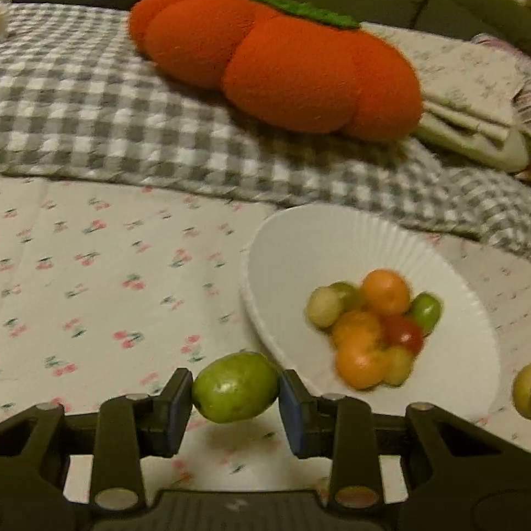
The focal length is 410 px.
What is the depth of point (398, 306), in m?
0.29
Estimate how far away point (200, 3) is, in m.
0.34
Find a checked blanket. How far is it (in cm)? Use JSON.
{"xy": [66, 111], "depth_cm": 32.7}
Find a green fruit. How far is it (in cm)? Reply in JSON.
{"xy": [237, 394], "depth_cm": 14.3}
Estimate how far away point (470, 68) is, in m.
0.56
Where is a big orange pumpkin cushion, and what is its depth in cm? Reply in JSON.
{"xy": [280, 61], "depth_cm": 32.7}
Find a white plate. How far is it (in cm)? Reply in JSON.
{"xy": [357, 242], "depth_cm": 34.4}
